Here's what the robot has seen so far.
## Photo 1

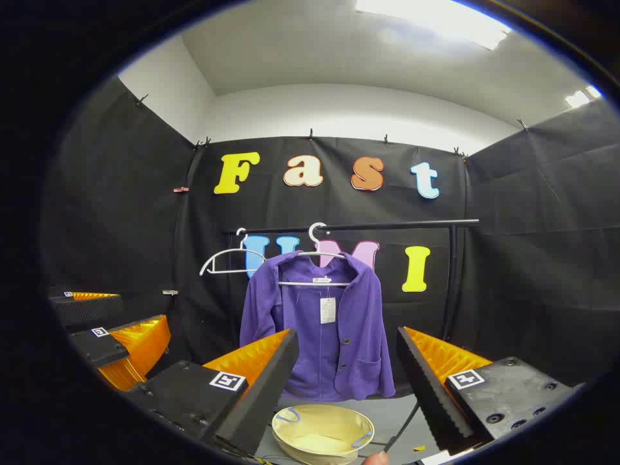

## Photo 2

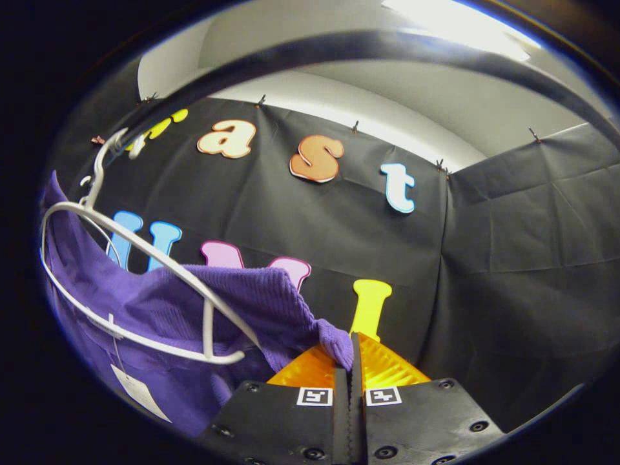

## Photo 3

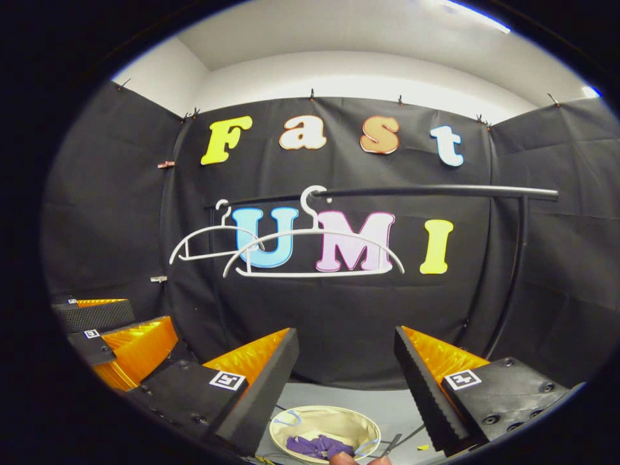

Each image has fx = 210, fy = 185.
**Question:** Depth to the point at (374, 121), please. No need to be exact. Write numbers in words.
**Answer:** Eighty-nine centimetres

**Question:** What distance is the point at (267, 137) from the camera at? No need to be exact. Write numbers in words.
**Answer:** Ninety-four centimetres

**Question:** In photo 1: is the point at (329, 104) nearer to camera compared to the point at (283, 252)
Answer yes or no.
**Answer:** No

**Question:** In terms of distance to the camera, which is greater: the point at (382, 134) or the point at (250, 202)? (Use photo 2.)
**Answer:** The point at (382, 134)

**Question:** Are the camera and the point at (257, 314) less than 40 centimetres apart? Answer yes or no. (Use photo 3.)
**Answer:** No

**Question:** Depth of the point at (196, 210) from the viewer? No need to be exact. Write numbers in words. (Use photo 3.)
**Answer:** Ninety-eight centimetres

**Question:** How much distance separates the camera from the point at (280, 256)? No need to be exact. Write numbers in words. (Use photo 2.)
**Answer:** Sixty-five centimetres

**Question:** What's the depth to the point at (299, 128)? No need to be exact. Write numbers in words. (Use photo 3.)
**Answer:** Ninety-three centimetres

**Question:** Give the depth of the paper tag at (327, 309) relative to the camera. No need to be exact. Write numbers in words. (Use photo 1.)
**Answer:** Fifty-nine centimetres

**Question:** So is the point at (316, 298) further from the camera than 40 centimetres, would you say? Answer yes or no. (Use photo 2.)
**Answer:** Yes

